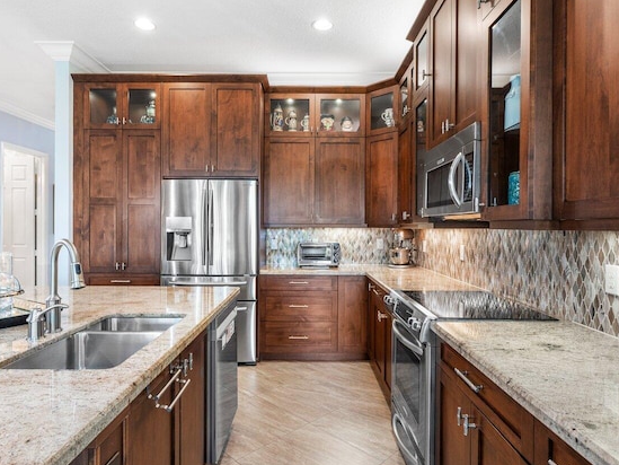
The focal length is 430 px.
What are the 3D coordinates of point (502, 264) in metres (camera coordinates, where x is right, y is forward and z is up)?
(1.14, 2.53, -0.19)

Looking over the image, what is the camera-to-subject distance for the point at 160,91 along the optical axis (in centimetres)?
399

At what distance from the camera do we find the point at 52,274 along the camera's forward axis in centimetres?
166

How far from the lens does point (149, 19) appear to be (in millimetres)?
3310

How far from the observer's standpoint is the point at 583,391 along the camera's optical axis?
1.08 metres

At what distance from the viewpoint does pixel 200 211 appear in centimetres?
392

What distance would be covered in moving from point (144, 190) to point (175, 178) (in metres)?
0.31

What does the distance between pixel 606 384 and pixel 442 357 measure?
757 mm

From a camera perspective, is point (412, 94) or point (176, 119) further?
point (176, 119)

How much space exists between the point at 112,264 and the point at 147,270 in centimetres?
33

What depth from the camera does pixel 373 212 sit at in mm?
4271

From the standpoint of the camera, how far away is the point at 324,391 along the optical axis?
3393 mm

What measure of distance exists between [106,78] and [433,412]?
12.9 feet

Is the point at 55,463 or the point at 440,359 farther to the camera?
the point at 440,359

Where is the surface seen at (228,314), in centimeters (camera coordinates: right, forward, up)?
(-47, 249, -47)

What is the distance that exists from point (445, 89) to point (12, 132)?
18.8ft

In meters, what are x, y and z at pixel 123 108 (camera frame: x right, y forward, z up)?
(-1.74, 4.02, 1.15)

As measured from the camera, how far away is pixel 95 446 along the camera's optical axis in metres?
0.99

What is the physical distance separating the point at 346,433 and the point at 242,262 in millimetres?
1788

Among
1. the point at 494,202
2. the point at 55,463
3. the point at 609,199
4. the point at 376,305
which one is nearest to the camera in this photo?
the point at 55,463

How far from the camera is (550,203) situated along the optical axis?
58.6 inches

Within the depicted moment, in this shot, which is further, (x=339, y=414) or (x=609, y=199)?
(x=339, y=414)

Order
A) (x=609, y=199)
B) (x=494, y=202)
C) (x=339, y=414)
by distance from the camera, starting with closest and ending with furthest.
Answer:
(x=609, y=199)
(x=494, y=202)
(x=339, y=414)
